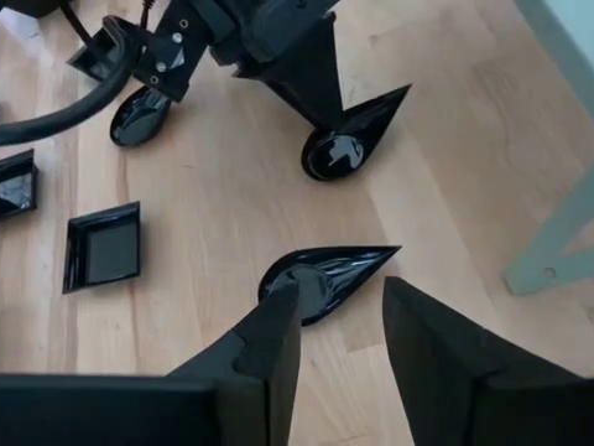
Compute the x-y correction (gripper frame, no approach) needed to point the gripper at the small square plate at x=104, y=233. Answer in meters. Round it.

It's 0.16 m left and 0.06 m down.

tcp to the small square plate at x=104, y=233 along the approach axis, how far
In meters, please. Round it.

Roughly 0.19 m ahead of the tips.

